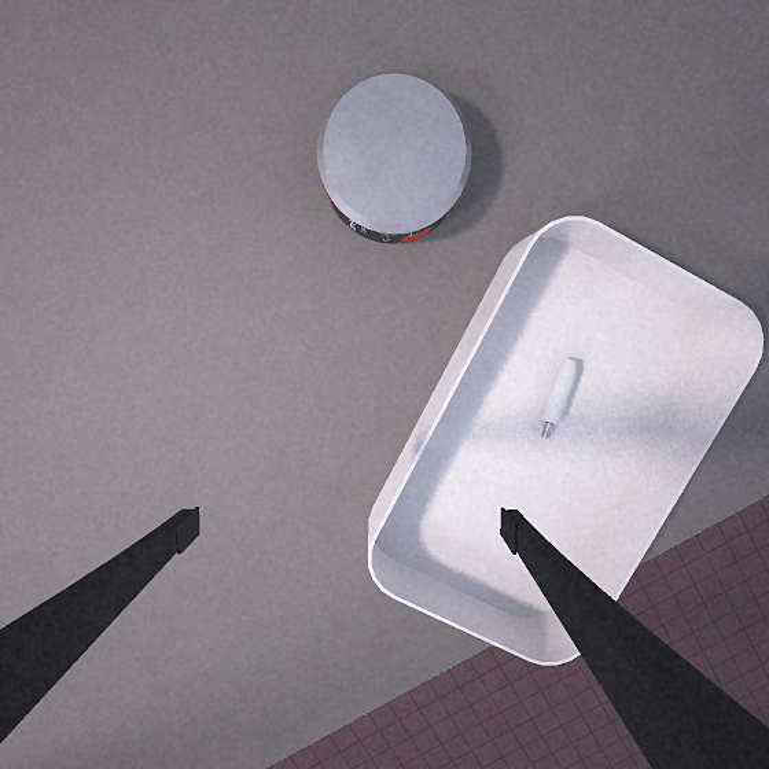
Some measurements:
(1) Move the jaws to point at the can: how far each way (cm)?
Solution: Move 2 centimetres to the right and 16 centimetres up.
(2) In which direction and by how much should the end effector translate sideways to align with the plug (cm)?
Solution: Just about 12 centimetres to the right.
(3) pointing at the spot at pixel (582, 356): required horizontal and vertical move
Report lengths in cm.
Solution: About 14 centimetres to the right and 5 centimetres up.
